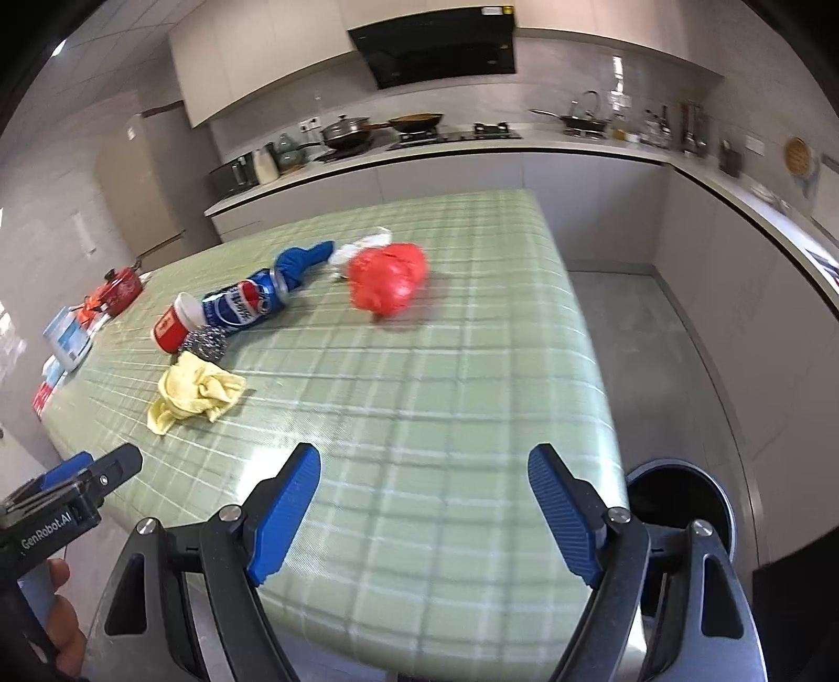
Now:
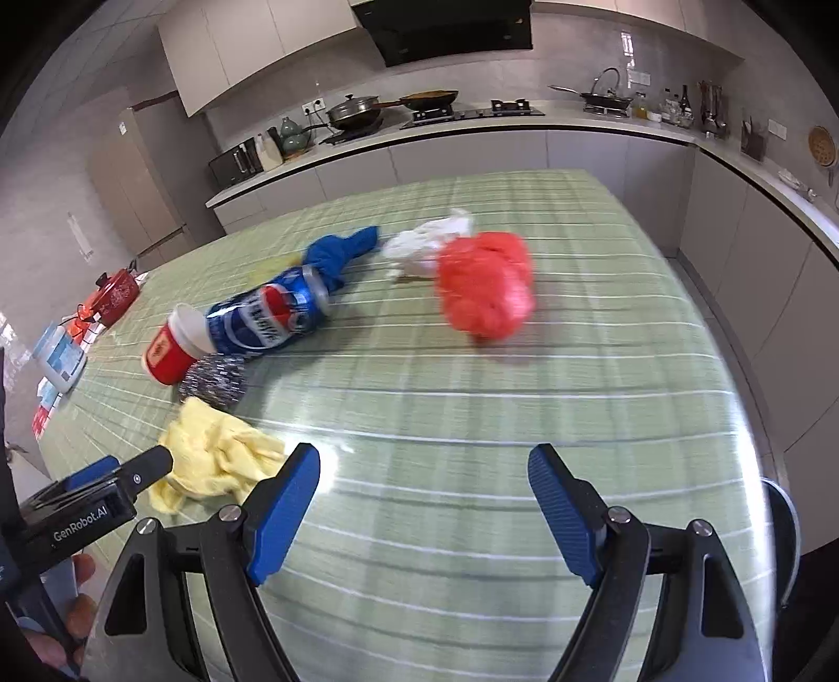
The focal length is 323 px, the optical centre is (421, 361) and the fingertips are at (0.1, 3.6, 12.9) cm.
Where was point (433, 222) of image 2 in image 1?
[367, 238]
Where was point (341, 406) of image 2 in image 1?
[283, 359]
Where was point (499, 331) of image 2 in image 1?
[385, 308]
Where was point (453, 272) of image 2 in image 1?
[359, 270]
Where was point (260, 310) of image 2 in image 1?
[238, 297]
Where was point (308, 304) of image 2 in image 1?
[271, 294]
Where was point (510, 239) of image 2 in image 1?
[412, 248]
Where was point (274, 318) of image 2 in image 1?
[247, 303]
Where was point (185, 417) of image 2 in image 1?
[181, 361]
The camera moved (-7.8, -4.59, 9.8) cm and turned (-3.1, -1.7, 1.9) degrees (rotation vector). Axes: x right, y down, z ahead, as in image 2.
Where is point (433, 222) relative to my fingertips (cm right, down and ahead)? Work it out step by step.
In image 1: (367, 238)
Lens distortion: too large to triangulate
Estimated depth ~ 30.3 cm
Right of the camera ~ 1.3 cm
Down from the camera ~ -13.9 cm
From the fingertips = (right, down, depth) - fingertips = (1.3, -13.9, 30.3) - (0.1, 3.6, 12.9) = (1.2, -17.5, 17.4) cm
Is that point where the fingertips would close? no
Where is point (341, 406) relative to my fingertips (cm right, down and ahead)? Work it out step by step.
In image 1: (283, 359)
Lens distortion: small
With the camera's turn undone = (283, 359) rotated by (3.1, 1.7, -1.9) degrees = (294, 346)
Parallax in y = 346 - 406 = -60 px
Pixels from centre = 346 - 361 = -15 px
Depth = (focal length * move down - pixels from centre * move ahead) / parallax = (323 * (-4.59) - (-15) * 9.8) / (-60) = (-1482.57 - (-147)) / (-60) = -1335.57 / (-60) = 22.3 cm
Right of the camera ~ -5.7 cm
Down from the camera ~ 3.2 cm
From the fingertips = (right, down, depth) - fingertips = (-5.7, 3.2, 22.3) - (0.1, 3.6, 12.9) = (-5.8, -0.4, 9.4) cm
Is that point where the fingertips would close? no
